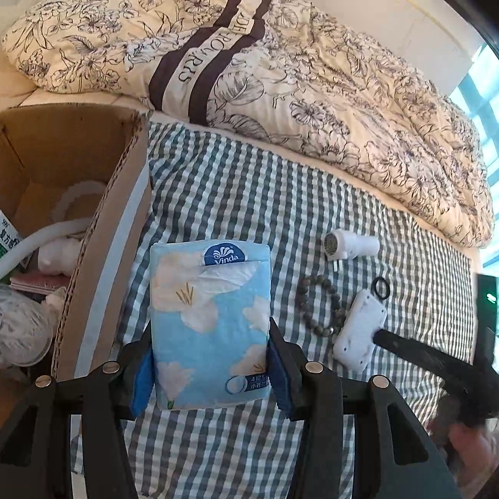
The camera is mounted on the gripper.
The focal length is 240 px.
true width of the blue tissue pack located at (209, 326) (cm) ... 5
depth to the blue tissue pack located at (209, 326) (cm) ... 10
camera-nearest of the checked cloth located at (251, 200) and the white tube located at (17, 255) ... white tube
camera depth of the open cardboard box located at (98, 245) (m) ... 0.15
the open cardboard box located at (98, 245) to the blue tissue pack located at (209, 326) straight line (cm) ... 11
